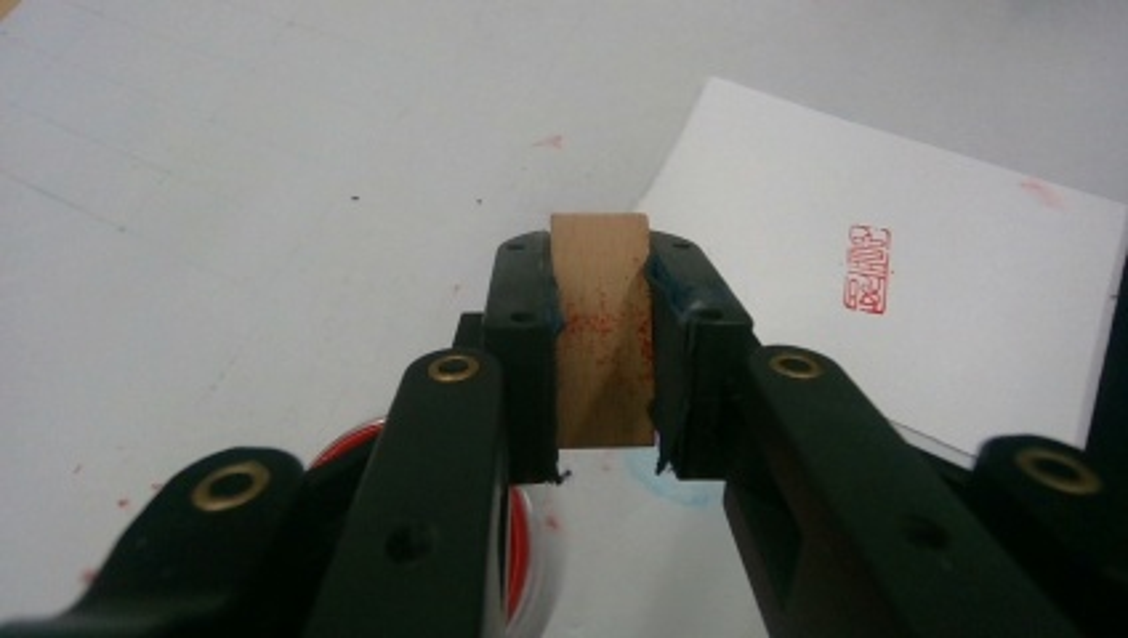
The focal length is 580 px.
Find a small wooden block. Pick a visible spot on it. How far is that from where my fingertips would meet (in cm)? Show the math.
Where the fingertips would meet: at (589, 294), depth ≈ 10.8 cm
Small wooden block: at (599, 243), depth ≈ 10.3 cm
Ahead = object depth − fingertip depth = 10.3 − 10.8 = -0.5 cm
Right of the fingertips ≈ 0.2 cm
Down from the fingertips ≈ -0.9 cm
Total distance = √(ahead² + right² + down²) = √((-0.5)² + 0.2² + (-0.9)²) = 1.0 cm
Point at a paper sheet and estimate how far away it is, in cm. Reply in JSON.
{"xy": [919, 261], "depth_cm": 19.4}
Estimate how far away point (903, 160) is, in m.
0.208
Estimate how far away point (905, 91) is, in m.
0.218
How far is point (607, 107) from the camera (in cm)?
23.0
